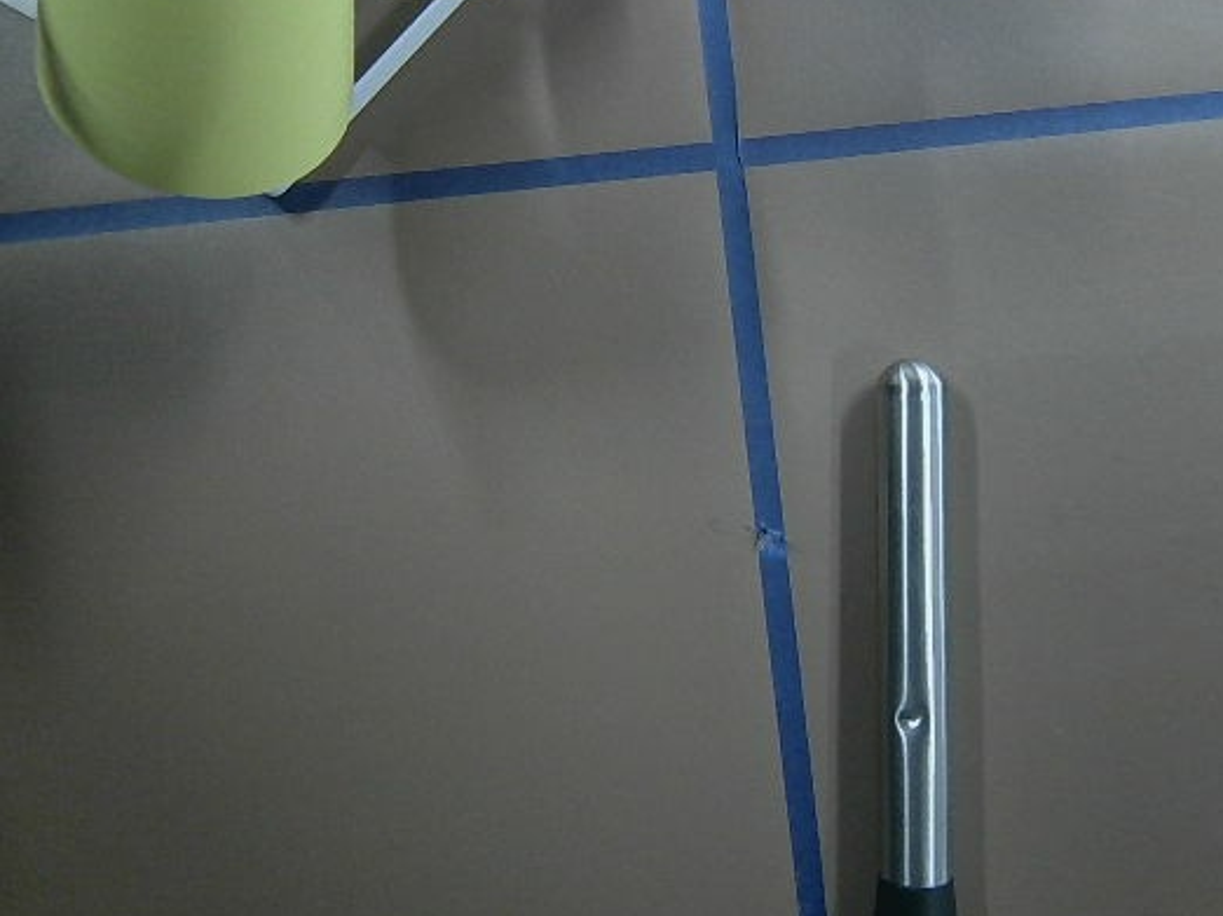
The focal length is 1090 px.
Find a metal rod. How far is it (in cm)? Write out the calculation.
Pixel: (914, 521)
Endpoints: (912, 361), (916, 886)
Apparent size = √((916 − 912)² + (886 − 361)²) = 525 px
Actual size ≈ 17.3 cm
Distance = focal length × actual size / apparent size = 1090 × 17.3 / 525 = 35.9 cm
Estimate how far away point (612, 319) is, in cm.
37.4
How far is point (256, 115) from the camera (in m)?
0.257
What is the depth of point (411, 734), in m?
0.372
